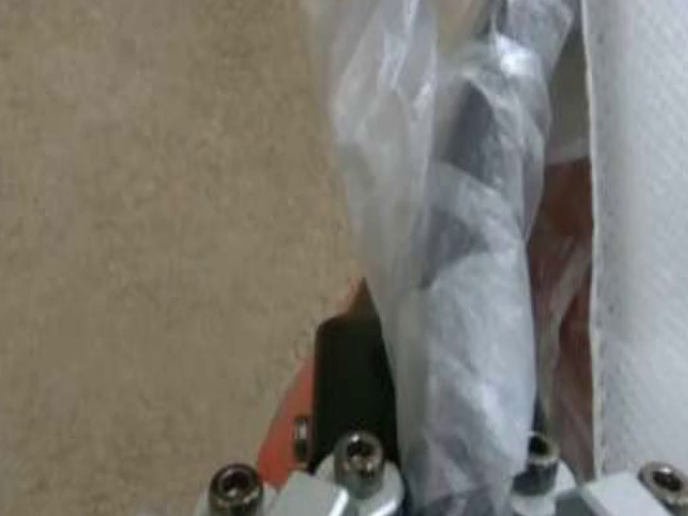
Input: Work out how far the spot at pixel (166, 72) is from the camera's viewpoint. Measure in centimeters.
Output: Its depth is about 53.1 centimeters.
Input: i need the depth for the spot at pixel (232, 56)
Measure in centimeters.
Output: Maybe 55.4 centimeters.
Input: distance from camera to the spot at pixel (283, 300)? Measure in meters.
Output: Somewhere near 0.480 meters.
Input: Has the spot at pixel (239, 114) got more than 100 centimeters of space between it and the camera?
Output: No.
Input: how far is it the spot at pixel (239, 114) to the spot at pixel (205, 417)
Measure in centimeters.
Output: Roughly 20.3 centimeters in a straight line.
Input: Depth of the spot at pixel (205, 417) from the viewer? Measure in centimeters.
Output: I'd say 43.3 centimeters.
